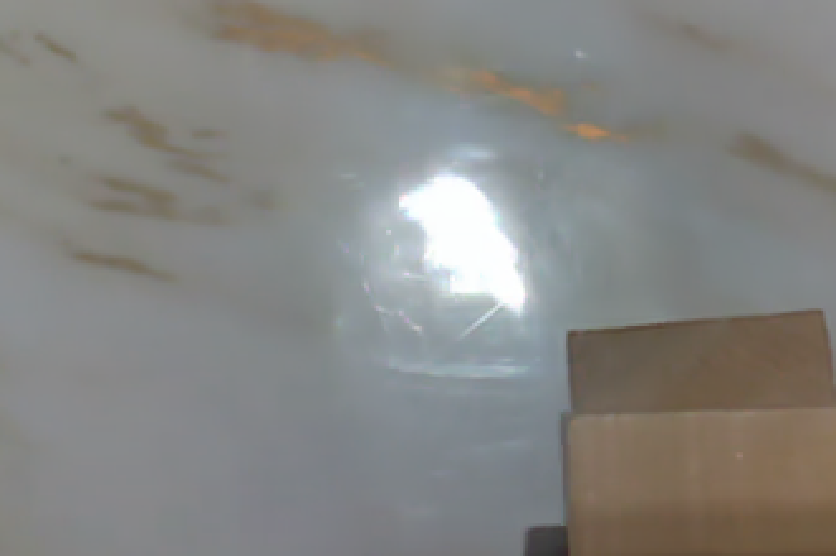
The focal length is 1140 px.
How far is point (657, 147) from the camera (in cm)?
31.8
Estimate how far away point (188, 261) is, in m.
0.315
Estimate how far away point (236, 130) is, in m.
0.319
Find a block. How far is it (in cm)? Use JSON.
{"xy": [741, 362], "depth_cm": 25.1}
